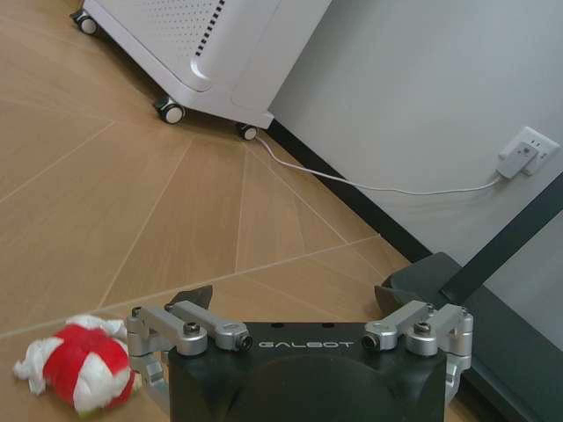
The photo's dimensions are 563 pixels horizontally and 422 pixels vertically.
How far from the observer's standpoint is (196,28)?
72.2 centimetres

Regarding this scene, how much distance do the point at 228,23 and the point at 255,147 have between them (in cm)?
36.8

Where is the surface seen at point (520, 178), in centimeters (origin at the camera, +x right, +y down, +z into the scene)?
(56.7, -8.0, 79.9)

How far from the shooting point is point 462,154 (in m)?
0.870

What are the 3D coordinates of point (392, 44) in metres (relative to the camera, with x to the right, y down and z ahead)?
(0.323, -0.475, 0.962)

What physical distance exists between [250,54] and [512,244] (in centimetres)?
65.4

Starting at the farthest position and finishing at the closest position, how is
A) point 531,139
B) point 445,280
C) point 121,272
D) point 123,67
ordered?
1. point 123,67
2. point 531,139
3. point 445,280
4. point 121,272

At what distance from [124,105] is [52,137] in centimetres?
25.6

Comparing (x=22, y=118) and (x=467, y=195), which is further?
(x=467, y=195)

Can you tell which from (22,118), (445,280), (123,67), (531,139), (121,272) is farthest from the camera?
(123,67)

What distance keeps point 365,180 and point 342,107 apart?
0.780ft

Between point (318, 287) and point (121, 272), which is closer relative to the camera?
point (121, 272)

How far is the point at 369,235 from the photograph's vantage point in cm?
94.1

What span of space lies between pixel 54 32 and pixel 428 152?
1011mm

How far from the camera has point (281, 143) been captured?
1.172 meters

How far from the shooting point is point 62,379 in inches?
9.31

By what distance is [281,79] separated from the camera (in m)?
0.911

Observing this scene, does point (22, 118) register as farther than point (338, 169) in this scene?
No

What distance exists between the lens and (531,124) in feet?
2.585

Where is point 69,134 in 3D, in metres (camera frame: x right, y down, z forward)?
(-0.330, -0.125, 0.540)

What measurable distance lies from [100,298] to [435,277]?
0.589 meters

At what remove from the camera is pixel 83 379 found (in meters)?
0.234

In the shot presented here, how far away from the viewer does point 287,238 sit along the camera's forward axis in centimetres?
66.6
